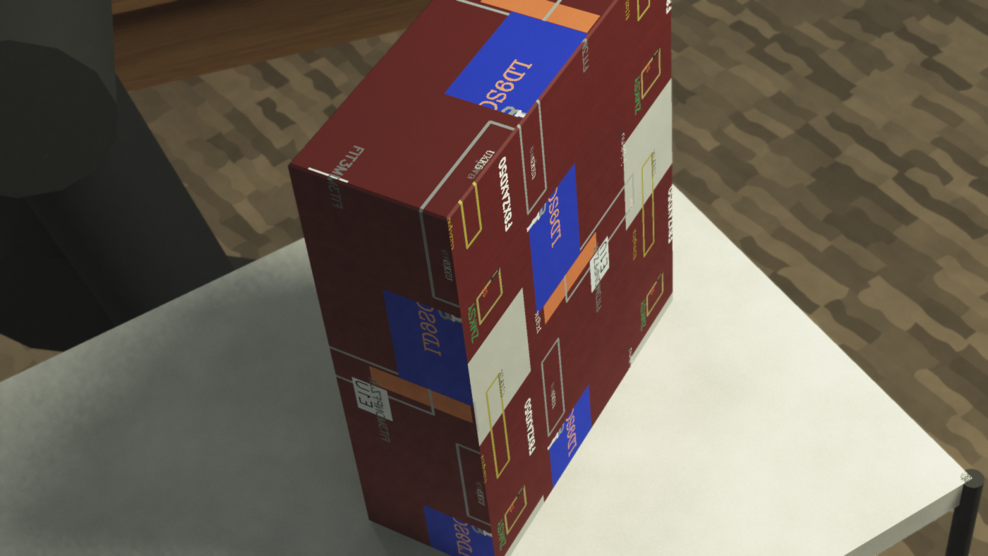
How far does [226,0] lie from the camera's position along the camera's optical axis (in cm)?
253.9

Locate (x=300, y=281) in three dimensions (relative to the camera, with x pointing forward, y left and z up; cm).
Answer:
(79.9, 8.8, -0.1)

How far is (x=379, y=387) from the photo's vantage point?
0.629 metres

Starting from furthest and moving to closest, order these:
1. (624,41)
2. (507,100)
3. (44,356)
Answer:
(44,356) > (624,41) > (507,100)

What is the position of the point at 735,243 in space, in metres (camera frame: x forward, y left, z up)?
(2.159, -0.297, 0.043)

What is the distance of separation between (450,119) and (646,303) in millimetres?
198

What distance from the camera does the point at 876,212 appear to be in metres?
2.175

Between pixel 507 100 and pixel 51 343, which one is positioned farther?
pixel 51 343

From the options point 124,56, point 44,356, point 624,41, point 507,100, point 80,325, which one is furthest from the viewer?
point 124,56

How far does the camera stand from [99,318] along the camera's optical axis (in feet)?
3.709

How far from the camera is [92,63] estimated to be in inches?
34.58

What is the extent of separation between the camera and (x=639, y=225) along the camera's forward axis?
2.299 ft

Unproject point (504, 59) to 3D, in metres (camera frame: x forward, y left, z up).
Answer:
(0.587, -0.003, 0.073)

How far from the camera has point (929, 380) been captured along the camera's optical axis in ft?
6.534

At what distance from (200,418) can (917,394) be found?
4.500 ft

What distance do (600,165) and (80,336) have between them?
0.592 meters

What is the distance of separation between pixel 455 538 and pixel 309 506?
0.070 m

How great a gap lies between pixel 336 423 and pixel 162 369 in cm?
8.6

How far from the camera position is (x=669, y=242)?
2.434 ft

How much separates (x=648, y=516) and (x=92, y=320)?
543mm

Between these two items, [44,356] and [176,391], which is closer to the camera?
[176,391]

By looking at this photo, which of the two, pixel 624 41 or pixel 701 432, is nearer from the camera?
pixel 624 41

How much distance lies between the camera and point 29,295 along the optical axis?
1.104 metres
